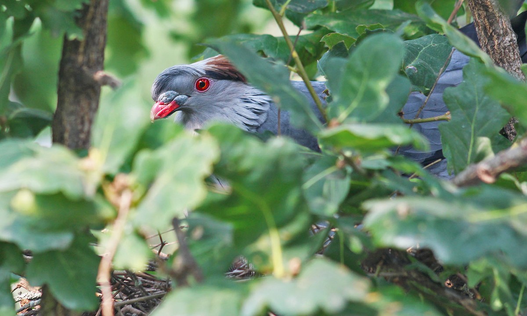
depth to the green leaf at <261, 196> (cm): 49.2
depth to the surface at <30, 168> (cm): 47.6
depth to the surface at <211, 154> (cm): 47.6
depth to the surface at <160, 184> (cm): 48.1
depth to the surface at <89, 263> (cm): 52.8
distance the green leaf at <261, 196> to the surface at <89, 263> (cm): 12.6
